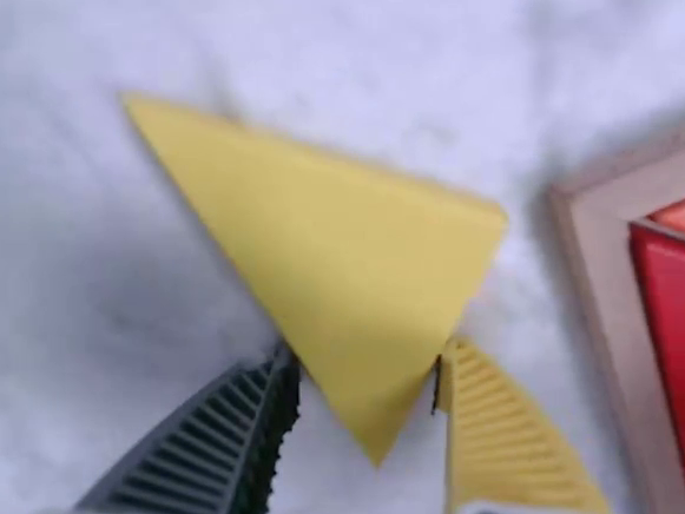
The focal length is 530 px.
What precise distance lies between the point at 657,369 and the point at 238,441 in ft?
0.291

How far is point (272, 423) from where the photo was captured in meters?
0.105

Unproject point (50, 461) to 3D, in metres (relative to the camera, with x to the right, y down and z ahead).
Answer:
(-0.086, 0.060, 0.156)

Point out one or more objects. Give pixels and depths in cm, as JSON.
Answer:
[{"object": "yellow triangle", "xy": [330, 261], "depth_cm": 11.3}]

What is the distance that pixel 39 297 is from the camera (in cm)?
12.6

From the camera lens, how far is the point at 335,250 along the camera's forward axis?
0.112 meters

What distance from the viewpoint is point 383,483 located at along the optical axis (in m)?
0.150

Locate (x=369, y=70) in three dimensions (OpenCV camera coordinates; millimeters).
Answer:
(5, -35, 100)

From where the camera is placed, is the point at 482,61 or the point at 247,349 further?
the point at 247,349

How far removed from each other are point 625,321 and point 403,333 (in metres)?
0.045

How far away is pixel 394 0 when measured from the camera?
94 millimetres

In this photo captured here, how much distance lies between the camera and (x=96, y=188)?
0.111 meters

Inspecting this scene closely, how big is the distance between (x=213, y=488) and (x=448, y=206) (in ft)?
0.217

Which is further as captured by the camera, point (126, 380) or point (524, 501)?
point (126, 380)

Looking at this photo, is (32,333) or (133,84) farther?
(32,333)

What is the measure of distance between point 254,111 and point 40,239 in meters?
0.058

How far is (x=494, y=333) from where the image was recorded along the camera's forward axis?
0.131 meters

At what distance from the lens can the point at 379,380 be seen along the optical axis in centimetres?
12.3
